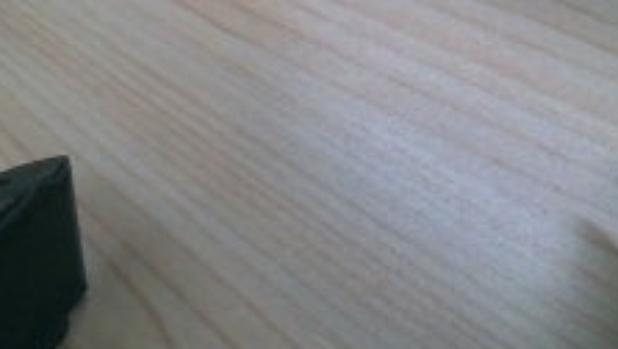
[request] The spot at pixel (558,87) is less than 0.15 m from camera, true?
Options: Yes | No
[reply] Yes
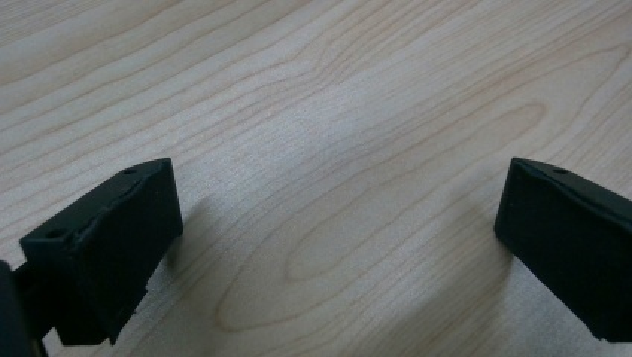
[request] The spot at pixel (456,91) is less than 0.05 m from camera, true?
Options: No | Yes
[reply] No
